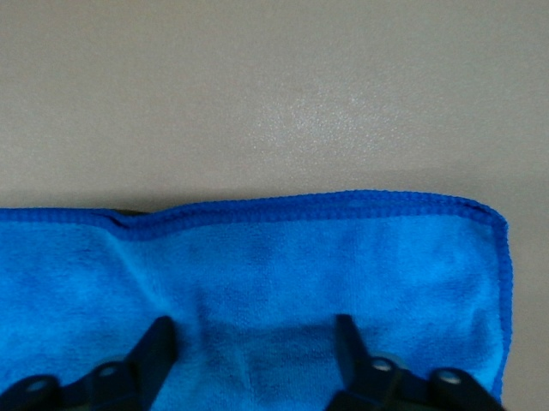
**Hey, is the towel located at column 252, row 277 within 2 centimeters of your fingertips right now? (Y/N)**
N

